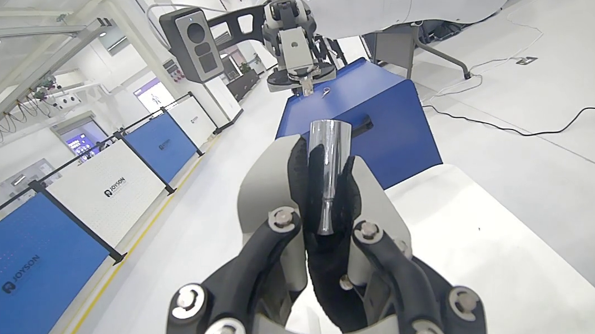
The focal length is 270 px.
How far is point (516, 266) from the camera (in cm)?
39.2
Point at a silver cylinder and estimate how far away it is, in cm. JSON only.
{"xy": [332, 135], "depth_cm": 11.8}
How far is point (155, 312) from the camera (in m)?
1.802
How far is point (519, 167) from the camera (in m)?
1.371
